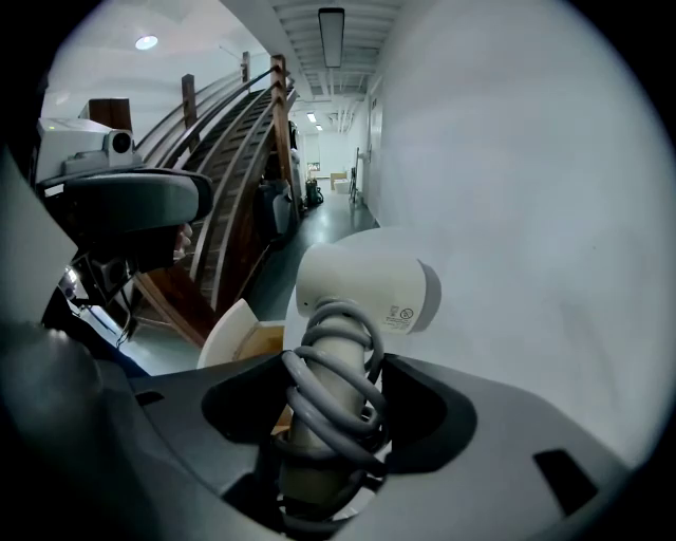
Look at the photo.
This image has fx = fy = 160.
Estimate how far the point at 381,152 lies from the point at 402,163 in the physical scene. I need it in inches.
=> 33.8 inches.
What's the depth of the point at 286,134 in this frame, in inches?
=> 64.5 inches.
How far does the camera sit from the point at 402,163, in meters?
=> 1.217 meters.
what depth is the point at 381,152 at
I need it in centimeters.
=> 180.1 centimeters.
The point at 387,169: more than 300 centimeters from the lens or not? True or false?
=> False.
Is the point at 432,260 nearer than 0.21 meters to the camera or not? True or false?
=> False.
